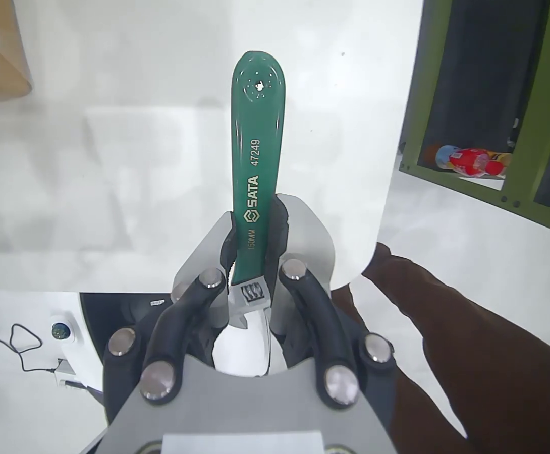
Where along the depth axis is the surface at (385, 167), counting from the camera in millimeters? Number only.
202

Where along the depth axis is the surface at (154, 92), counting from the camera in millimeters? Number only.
164

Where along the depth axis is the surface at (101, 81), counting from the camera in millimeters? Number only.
157

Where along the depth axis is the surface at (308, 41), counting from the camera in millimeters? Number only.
160

